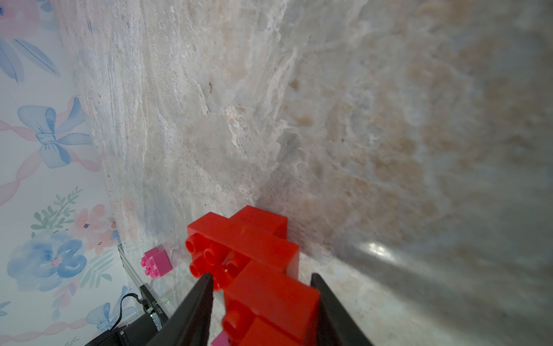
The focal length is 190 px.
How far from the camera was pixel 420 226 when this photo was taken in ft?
0.252

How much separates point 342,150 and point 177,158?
0.164 m

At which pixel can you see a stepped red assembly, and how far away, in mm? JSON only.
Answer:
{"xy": [254, 239], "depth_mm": 96}

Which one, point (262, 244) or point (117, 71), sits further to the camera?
point (117, 71)

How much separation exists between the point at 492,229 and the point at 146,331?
0.559 m

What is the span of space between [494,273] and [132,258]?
0.624 metres

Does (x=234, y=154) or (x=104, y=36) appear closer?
(x=234, y=154)

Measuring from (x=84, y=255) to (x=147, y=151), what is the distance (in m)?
0.534

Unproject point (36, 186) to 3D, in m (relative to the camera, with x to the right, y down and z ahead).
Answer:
(-0.554, 0.030, 0.469)

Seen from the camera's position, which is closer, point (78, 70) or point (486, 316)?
point (486, 316)

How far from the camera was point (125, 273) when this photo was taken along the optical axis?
24.70 inches

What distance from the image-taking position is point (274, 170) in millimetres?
118

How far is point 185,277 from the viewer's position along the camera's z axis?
268 millimetres

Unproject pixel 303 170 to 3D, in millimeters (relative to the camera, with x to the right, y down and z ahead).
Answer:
(21, -1, 105)

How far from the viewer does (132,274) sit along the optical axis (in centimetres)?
55.5

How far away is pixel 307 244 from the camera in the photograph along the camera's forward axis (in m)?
0.115

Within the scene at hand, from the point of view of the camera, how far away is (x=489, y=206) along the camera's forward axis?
6.3cm

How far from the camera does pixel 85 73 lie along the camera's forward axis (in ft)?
1.171
